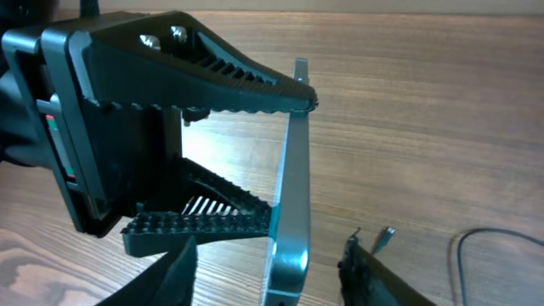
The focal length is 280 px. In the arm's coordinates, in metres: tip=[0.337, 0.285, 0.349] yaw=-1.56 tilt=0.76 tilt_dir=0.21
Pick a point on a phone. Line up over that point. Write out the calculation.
Phone: at (291, 212)
Where the gripper would land: (313, 243)
Offset right in the image ≈ 0.012 m, after correcting for the viewing angle (in raw pixels, the point is left of the landing spot)
Offset up in the image ≈ 0.011 m
Image right, in the arm's axes = (cos(yaw), sin(yaw)) = (cos(-1.56), sin(-1.56)) = (0.011, -1.000)
Image up, in the arm's axes = (-sin(yaw), cos(yaw)) = (1.000, 0.011)
Move = offset right × image right + offset up × image up = 0.012 × (0.011, -1.000) + 0.011 × (1.000, 0.011) = (0.011, -0.012) m
New position = tip + move = (0.337, 0.285) + (0.011, -0.012) = (0.348, 0.273) m
Length of the move = √(0.011² + (-0.012)²) = 0.016 m
Lined up already (within 0.02 m)? 0.016 < 0.02, so yes
